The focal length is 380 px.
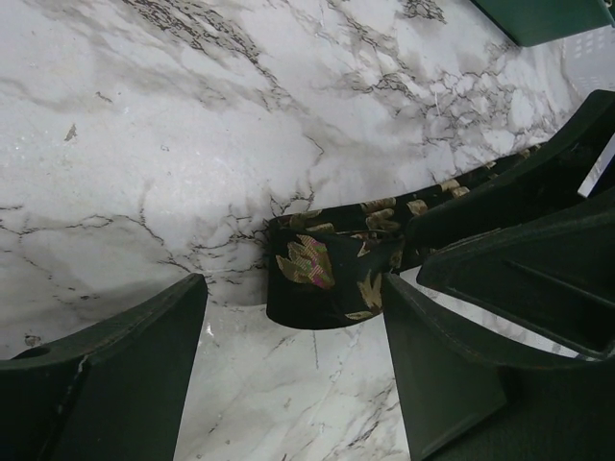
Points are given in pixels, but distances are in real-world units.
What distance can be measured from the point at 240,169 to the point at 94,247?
0.074m

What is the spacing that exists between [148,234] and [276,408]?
0.114 m

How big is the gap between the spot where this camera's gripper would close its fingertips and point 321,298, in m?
0.027

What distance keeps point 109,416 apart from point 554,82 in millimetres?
620

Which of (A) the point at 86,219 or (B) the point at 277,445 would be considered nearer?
(A) the point at 86,219

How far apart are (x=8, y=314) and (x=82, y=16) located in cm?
11.2

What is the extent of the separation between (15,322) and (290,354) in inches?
4.92

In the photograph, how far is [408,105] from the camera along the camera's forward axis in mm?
280

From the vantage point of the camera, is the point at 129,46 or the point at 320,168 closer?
the point at 129,46

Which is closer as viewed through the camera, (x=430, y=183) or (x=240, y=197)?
(x=240, y=197)

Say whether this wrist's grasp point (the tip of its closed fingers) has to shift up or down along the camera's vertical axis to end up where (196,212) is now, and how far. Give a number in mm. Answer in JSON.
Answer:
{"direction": "up", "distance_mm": 29}

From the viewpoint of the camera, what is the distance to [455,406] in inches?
3.02

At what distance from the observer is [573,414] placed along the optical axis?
0.048m

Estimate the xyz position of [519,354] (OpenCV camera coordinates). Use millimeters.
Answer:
(40, 23, 72)

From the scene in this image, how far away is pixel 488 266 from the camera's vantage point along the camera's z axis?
0.525ft

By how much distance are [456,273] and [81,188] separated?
0.156 metres

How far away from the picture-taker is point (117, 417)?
8.2cm

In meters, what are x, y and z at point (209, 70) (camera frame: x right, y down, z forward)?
(-0.047, -0.077, 0.175)

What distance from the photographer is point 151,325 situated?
98 mm

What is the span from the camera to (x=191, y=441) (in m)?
0.169

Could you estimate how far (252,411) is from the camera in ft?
0.623

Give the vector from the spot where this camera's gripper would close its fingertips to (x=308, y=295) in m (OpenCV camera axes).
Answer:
(0.006, 0.009, 0.023)

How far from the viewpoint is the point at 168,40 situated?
16.2 cm

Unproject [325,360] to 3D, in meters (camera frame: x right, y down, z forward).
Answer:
(0.009, 0.074, 0.223)

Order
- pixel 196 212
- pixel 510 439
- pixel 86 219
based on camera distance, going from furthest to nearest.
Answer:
1. pixel 196 212
2. pixel 86 219
3. pixel 510 439

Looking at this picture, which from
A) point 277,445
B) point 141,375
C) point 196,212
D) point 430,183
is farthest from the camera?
point 430,183

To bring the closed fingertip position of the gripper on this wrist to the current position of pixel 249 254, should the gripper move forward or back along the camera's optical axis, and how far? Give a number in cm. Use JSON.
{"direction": "forward", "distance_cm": 4.0}
